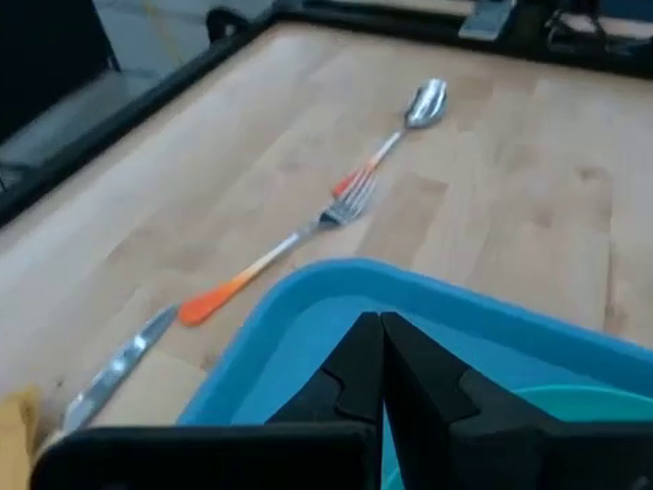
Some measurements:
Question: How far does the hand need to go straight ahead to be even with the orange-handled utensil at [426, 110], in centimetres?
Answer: approx. 39.9 cm

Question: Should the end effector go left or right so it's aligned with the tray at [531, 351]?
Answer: right

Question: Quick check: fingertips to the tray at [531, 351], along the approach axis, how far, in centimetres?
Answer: approx. 15.5 cm

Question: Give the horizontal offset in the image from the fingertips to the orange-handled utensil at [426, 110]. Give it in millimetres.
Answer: 88 mm to the right

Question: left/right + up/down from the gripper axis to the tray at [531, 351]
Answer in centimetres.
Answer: 12.1 cm to the right, 10.8 cm down

